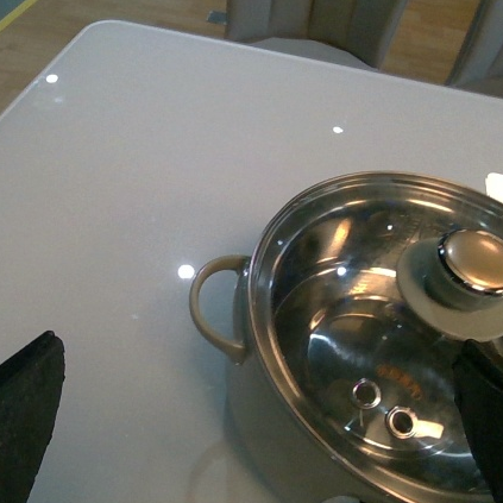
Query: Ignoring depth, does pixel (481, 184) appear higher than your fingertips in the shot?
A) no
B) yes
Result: B
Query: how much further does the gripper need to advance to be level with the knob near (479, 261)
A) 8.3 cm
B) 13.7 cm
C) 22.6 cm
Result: B
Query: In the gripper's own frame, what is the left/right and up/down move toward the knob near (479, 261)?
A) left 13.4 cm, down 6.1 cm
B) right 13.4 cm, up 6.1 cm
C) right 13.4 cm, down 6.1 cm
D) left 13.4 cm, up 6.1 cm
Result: C
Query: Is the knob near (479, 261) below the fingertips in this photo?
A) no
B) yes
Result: A
